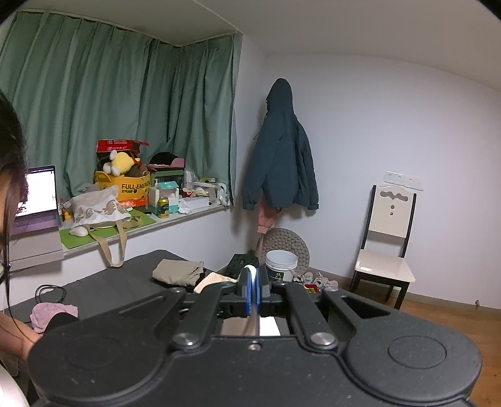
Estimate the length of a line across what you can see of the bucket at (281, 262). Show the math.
Physical size ≈ 23.2 cm
Edge pixels: (265, 265), (296, 265)
Size in pixels = 296 - 265 = 31 px
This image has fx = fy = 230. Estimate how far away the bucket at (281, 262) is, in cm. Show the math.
Depth = focal length · physical size / size in pixels = 230 · 23.2 / 31 = 172.1 cm
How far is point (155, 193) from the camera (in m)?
1.204
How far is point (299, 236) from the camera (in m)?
1.957
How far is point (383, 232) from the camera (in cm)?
155.1
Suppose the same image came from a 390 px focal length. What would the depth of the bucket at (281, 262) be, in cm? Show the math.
Depth = focal length · physical size / size in pixels = 390 · 23.2 / 31 = 291.9 cm
